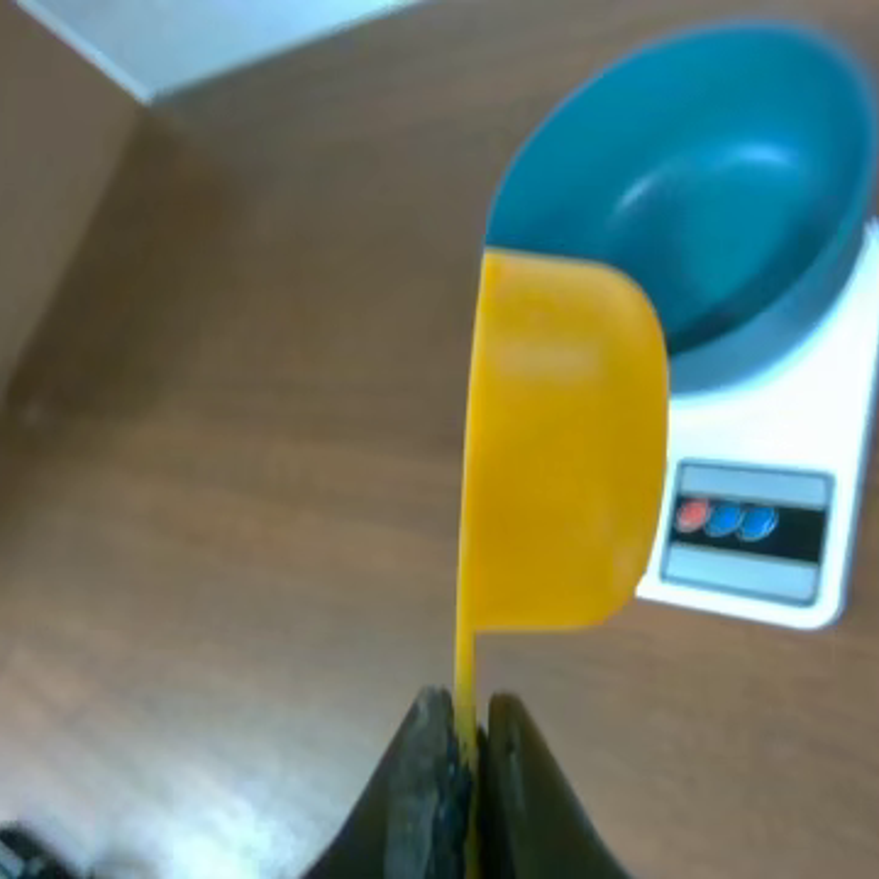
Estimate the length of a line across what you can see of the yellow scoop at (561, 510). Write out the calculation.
True span ~ 2.6 cm
Edges: (462, 505), (657, 515)
Span in pixels = sqrt((657 - 462)**2 + (515 - 505)**2) = 195 px
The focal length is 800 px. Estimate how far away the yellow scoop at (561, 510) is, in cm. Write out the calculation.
Depth = focal length * true span / span in pixels = 800 * 2.6 / 195 = 10.7 cm
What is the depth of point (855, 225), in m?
0.274
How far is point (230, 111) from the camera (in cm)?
84.5
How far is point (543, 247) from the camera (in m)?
0.393
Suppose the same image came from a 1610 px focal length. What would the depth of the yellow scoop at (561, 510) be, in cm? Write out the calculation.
Depth = focal length * true span / span in pixels = 1610 * 2.6 / 195 = 21.5 cm
